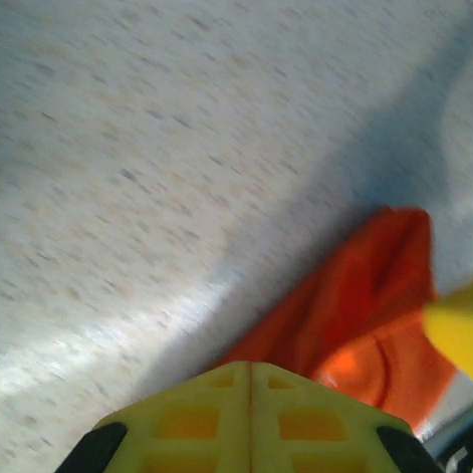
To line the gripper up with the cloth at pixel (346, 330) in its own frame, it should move 47 mm right and 52 mm down.
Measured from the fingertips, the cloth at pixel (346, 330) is 108 mm away.
